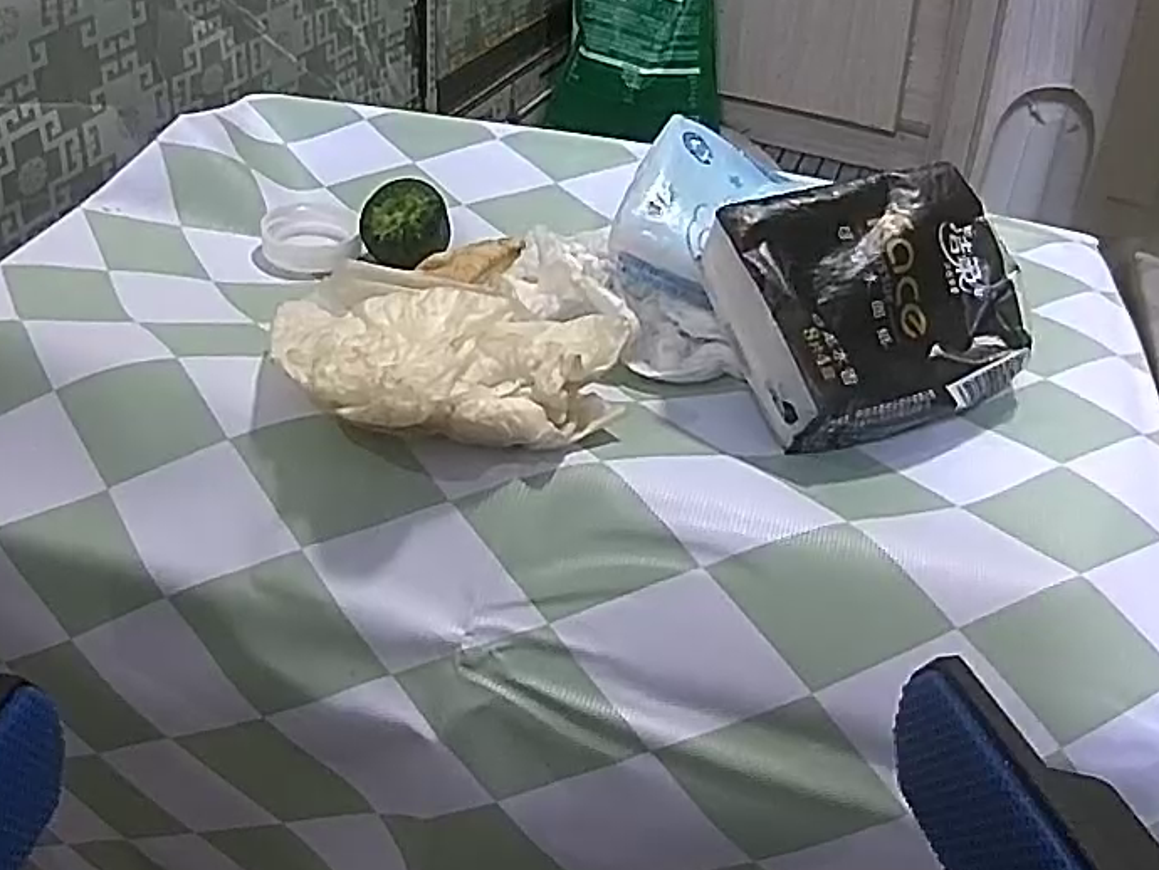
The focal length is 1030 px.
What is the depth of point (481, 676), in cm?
18.3
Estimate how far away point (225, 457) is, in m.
0.211
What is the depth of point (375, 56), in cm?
111.2
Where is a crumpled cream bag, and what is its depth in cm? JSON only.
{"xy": [444, 353], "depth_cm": 20.2}
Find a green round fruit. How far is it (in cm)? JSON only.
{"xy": [402, 222], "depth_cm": 29.0}
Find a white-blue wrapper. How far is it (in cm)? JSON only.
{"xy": [671, 210], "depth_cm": 24.4}
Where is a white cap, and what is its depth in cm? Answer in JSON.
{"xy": [304, 239], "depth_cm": 31.6}
